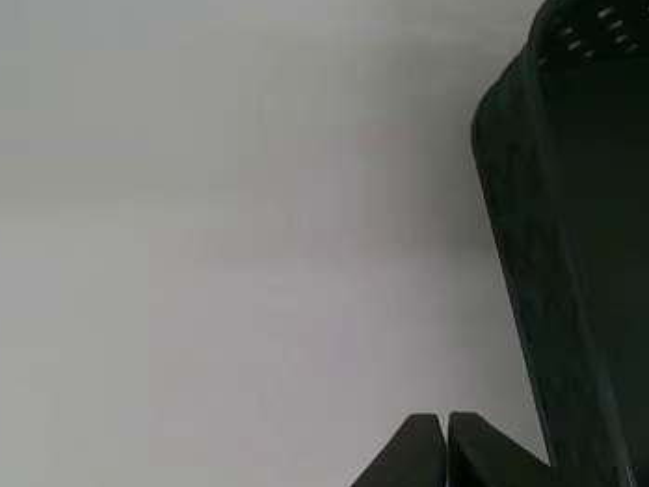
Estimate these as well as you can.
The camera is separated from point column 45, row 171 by 22 cm.
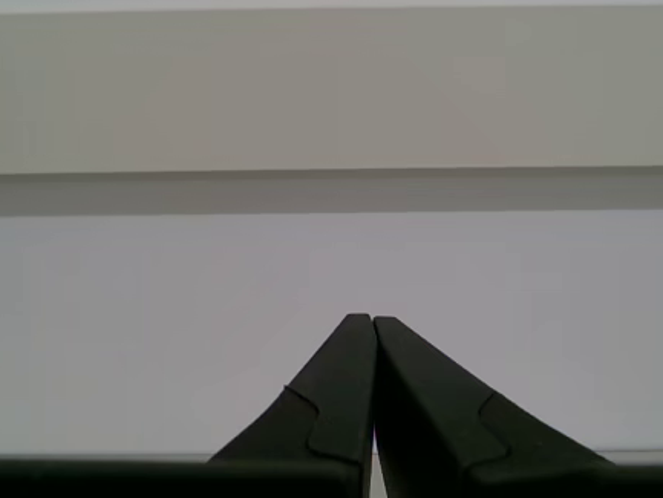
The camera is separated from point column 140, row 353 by 55 cm.
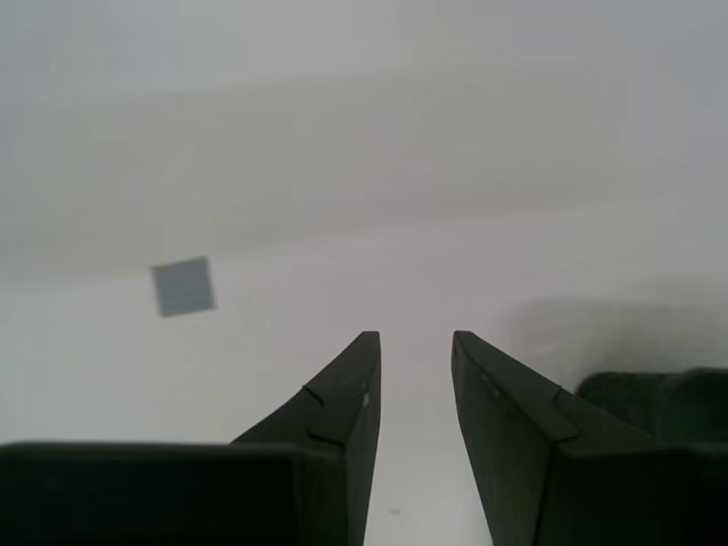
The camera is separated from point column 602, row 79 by 24 cm.
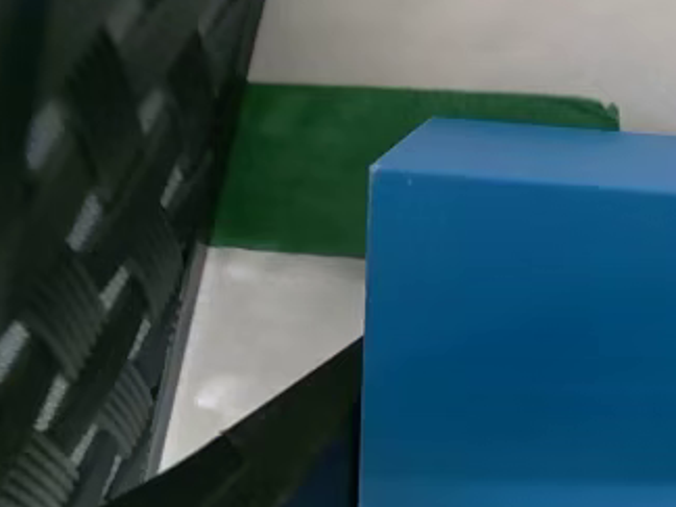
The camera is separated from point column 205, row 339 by 14 cm.
